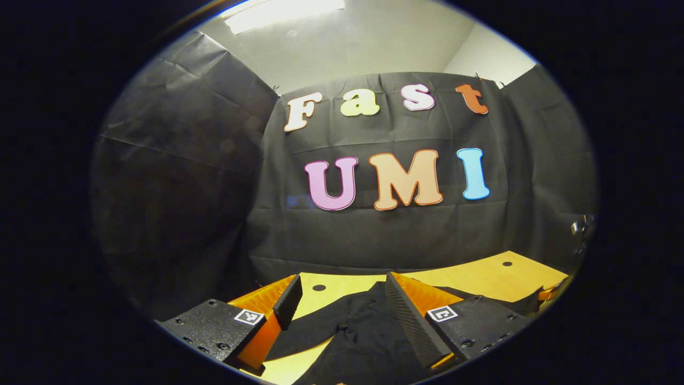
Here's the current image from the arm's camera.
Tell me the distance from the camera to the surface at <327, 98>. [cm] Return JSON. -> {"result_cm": 93.4}
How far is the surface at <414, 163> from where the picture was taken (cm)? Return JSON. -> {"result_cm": 73.7}
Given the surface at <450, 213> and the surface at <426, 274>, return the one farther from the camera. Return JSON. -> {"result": "surface at <450, 213>"}
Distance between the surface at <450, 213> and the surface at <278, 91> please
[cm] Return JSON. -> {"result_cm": 149.5}
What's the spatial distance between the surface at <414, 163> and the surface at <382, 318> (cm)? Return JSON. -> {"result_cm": 72.1}
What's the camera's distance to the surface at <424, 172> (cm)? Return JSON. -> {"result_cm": 72.4}
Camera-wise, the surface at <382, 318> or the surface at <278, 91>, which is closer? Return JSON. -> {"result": "surface at <382, 318>"}
